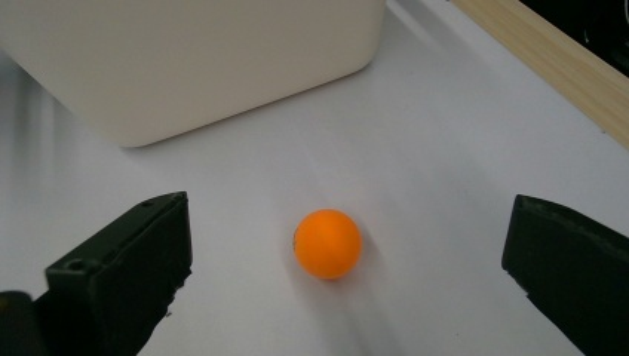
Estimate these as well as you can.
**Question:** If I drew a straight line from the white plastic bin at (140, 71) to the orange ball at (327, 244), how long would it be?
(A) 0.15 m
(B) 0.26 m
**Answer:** A

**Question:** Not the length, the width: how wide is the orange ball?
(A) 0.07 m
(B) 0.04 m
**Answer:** B

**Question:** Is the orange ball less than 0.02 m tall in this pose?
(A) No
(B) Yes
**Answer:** A

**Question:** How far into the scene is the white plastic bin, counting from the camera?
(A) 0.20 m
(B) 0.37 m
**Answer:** A

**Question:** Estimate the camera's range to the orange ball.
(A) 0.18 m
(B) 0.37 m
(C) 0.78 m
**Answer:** A

